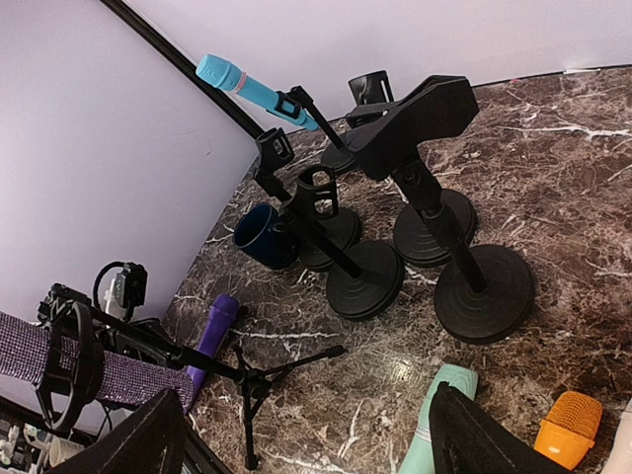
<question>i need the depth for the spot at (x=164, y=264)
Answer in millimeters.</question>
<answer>Its depth is about 822 millimeters.</answer>
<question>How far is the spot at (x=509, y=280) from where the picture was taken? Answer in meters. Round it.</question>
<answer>0.29 meters, roughly.</answer>
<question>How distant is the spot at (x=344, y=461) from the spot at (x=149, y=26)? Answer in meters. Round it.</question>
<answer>It comes to 1.03 meters.</answer>
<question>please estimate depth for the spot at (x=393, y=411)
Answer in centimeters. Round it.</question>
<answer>I'd estimate 31 centimeters.</answer>
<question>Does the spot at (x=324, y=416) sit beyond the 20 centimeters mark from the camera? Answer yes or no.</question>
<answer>yes</answer>
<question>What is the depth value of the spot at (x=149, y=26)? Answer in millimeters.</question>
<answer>Depth: 732 millimeters.</answer>
